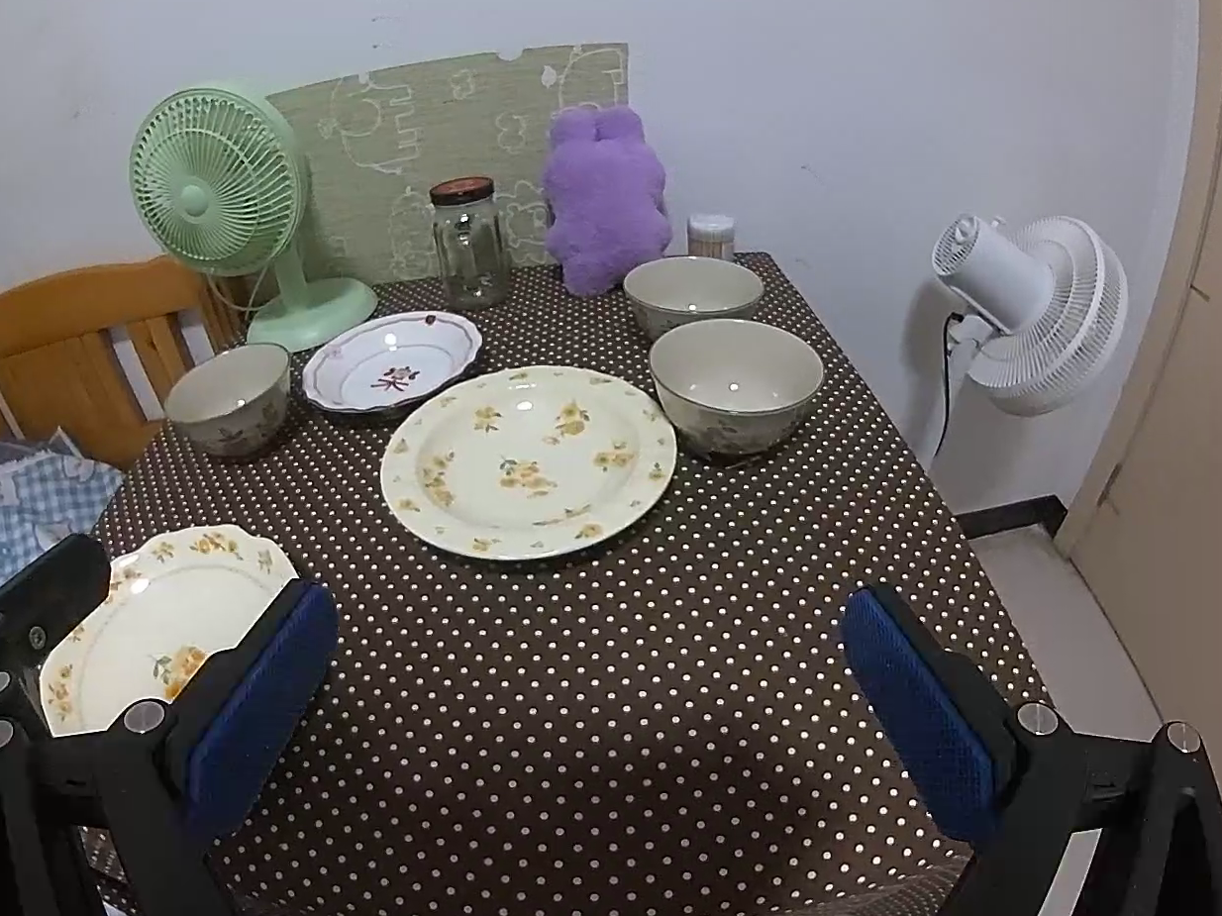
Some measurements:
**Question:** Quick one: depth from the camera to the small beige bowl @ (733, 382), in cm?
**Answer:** I'd say 46.2cm.

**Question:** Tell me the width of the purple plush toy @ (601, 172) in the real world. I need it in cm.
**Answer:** Around 12.8cm, I'd say.

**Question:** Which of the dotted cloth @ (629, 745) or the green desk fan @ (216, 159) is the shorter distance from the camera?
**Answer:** The dotted cloth, by the look of it.

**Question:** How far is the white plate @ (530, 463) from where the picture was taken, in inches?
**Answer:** The white plate @ (530, 463) sits about 17.5in away.

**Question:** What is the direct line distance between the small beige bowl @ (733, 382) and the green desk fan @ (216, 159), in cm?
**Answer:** It comes to 51.1cm.

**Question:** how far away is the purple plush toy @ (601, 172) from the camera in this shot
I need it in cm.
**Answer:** Its depth is about 63.4cm.

